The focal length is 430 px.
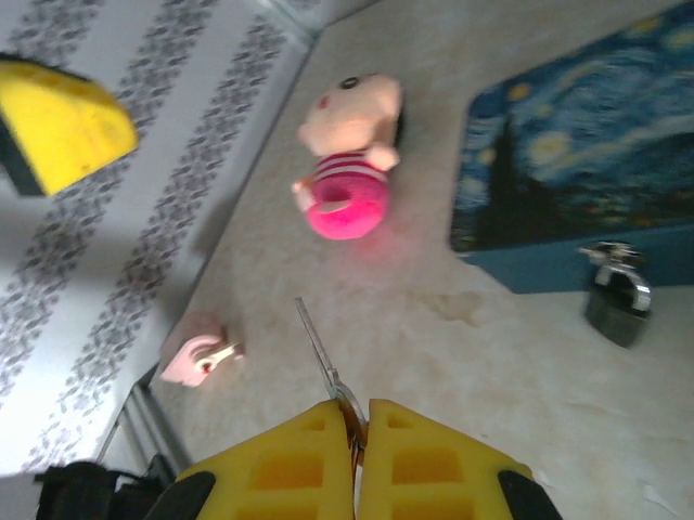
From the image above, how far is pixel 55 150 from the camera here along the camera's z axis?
18.6 centimetres

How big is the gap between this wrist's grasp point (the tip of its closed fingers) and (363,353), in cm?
29.5

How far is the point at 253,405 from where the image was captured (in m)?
0.473

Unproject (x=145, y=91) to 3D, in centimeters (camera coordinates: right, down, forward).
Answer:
(-33.0, -28.4, 69.2)

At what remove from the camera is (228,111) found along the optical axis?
0.775m

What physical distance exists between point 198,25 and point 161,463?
690 millimetres

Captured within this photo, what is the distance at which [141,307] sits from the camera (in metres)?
0.741

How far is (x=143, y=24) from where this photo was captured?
0.673 metres

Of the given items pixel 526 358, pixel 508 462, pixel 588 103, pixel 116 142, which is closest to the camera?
pixel 508 462

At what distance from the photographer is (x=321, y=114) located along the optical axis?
434 mm

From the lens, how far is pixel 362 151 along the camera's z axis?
417mm

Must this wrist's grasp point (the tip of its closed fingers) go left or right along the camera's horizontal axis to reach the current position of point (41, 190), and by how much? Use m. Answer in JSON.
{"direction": "left", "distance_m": 0.144}

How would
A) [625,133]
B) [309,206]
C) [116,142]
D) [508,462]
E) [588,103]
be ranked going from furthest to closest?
1. [309,206]
2. [588,103]
3. [625,133]
4. [116,142]
5. [508,462]

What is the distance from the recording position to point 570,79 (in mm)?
246

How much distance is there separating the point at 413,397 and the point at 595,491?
13.3 centimetres

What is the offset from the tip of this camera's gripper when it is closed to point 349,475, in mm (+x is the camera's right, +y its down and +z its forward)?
(0, -3, -29)

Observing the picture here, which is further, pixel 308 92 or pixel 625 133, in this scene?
pixel 308 92

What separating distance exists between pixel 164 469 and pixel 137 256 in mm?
355

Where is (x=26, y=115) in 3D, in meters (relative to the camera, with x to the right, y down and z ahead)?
(-0.135, -0.063, 0.178)

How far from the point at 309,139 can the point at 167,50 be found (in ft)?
1.371

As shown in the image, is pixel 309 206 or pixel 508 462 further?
pixel 309 206

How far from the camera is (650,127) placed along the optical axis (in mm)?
203

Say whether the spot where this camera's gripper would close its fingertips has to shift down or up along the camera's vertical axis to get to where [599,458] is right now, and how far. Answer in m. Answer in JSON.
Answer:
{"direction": "down", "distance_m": 0.070}

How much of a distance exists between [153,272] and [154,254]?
0.107 feet

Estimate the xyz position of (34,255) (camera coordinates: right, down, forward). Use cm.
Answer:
(-47.3, -1.4, 63.7)

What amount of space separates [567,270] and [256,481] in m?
0.228

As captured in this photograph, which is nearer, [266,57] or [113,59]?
[113,59]
